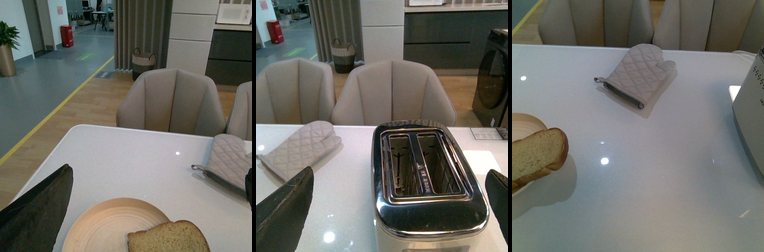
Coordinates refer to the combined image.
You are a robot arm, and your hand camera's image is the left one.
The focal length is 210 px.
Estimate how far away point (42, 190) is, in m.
0.078
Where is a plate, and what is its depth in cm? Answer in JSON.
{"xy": [103, 223], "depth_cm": 45.7}
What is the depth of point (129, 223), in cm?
45.8
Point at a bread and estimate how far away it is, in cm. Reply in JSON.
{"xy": [170, 238], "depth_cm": 38.8}
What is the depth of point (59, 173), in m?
0.089
